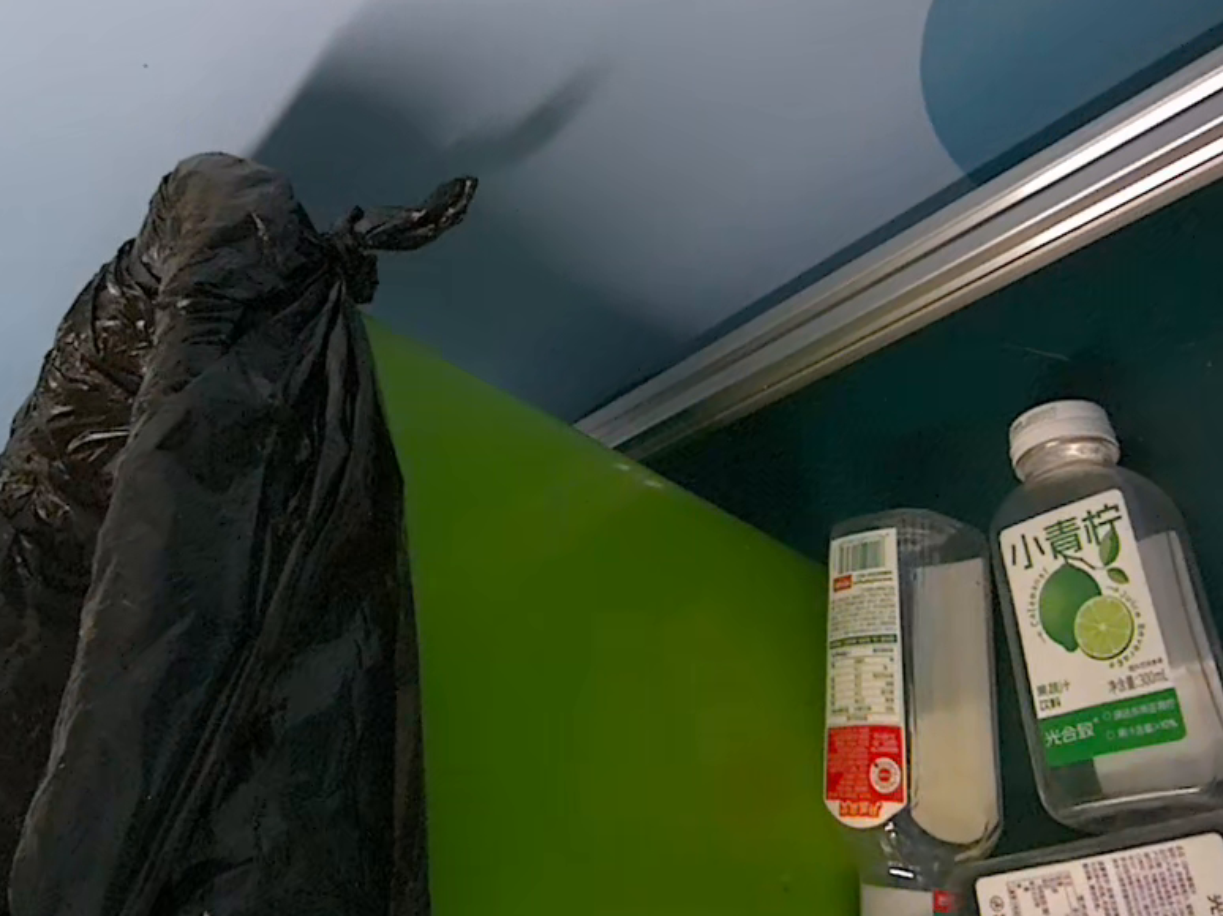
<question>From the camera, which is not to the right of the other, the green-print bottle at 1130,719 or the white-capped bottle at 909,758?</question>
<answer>the white-capped bottle</answer>
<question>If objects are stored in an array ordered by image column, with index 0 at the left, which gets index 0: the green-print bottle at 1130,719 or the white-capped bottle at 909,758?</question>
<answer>the white-capped bottle</answer>
